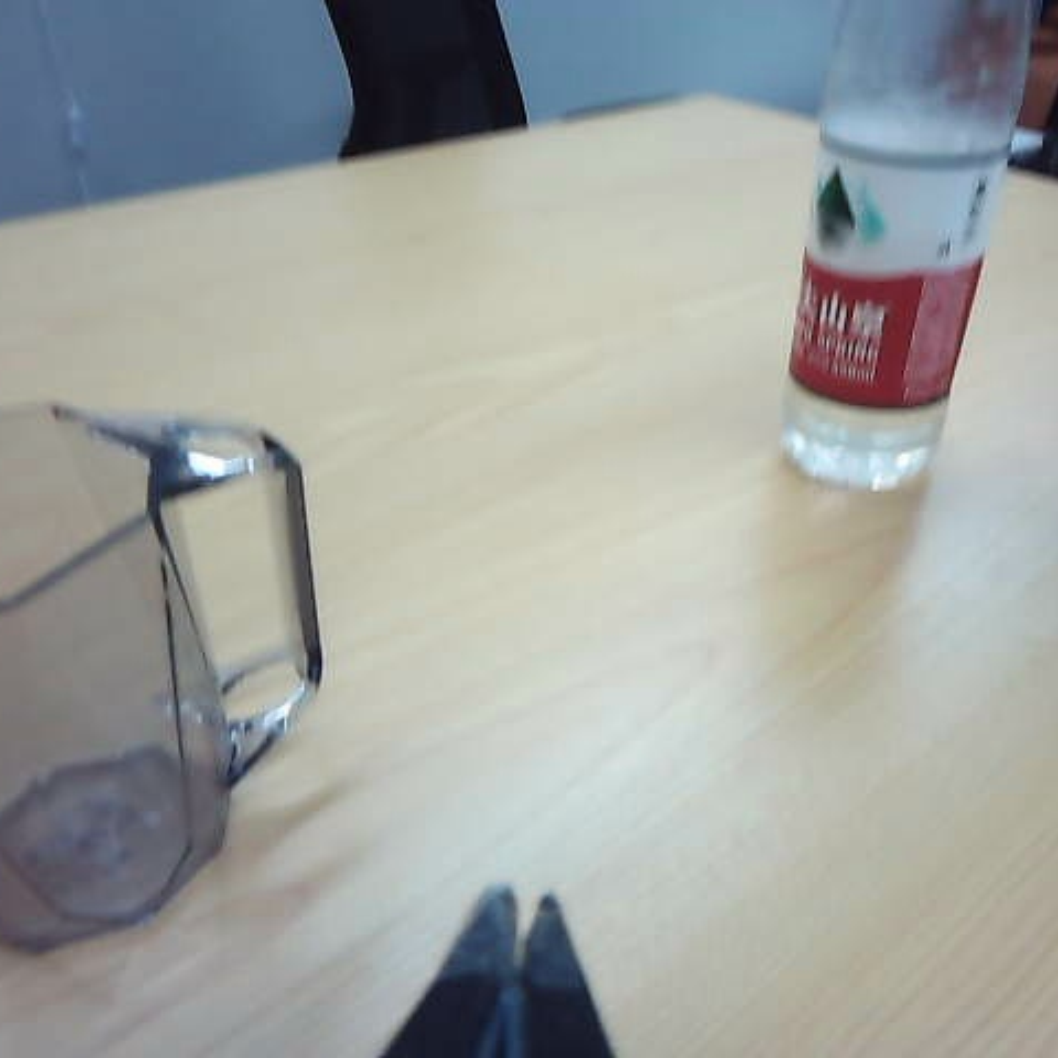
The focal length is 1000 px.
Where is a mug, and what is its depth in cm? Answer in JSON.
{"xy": [84, 664], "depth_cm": 18.7}
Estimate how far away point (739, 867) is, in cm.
24.7
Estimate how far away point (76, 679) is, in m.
0.19
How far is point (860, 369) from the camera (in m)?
0.36
